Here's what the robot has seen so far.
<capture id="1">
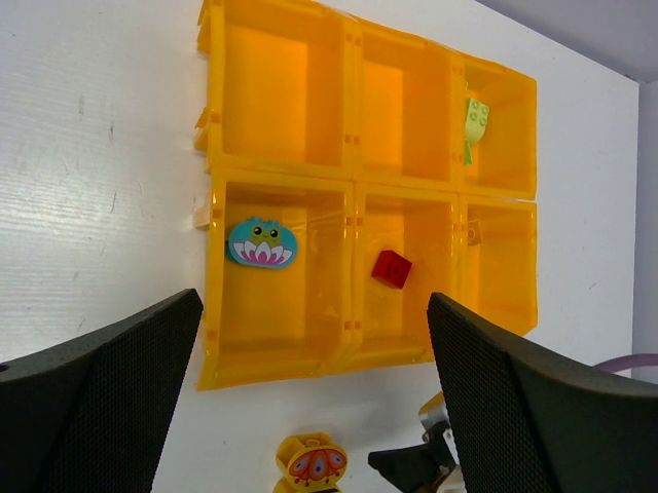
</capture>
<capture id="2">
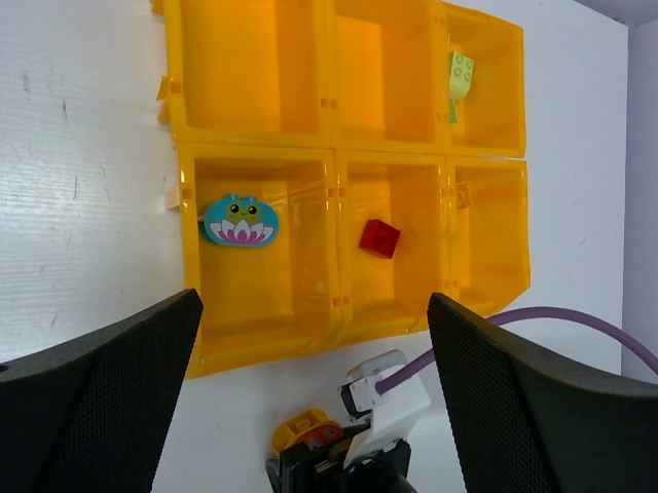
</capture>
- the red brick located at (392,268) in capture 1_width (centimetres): 3.8
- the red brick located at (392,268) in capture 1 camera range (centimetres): 42.3
